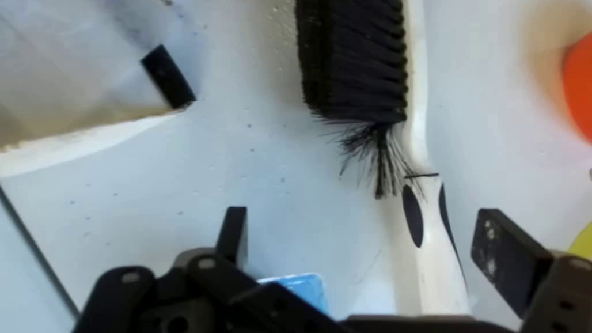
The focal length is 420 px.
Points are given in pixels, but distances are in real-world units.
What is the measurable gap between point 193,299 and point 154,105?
14.3 cm

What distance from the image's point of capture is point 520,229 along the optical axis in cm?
13.9

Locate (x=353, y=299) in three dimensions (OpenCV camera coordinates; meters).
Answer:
(0.034, 0.079, 0.250)

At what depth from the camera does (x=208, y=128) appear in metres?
0.235

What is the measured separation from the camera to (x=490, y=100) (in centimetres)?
31.3

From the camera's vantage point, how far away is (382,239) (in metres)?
0.263

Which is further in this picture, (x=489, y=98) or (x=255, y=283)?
(x=489, y=98)

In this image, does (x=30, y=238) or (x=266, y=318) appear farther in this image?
(x=30, y=238)

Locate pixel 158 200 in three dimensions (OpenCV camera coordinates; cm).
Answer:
(-7.3, 1.8, 22.0)

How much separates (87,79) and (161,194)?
70 mm

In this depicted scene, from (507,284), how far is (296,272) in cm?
12.4

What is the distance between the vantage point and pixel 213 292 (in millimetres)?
101

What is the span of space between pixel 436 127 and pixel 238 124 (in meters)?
0.139

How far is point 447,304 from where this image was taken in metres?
0.251

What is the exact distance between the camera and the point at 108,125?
8.37 inches

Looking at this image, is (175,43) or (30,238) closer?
(30,238)

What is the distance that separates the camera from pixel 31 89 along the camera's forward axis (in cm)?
20.6

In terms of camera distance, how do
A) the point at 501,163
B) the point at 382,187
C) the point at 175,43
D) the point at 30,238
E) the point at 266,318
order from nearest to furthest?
the point at 266,318
the point at 30,238
the point at 175,43
the point at 382,187
the point at 501,163

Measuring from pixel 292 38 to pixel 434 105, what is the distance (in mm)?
109

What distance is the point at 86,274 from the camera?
20.4 cm

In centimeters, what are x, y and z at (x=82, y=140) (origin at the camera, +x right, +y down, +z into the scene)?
(-10.6, -1.3, 20.6)

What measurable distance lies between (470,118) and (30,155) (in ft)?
0.893

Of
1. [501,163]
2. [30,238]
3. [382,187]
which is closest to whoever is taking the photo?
[30,238]
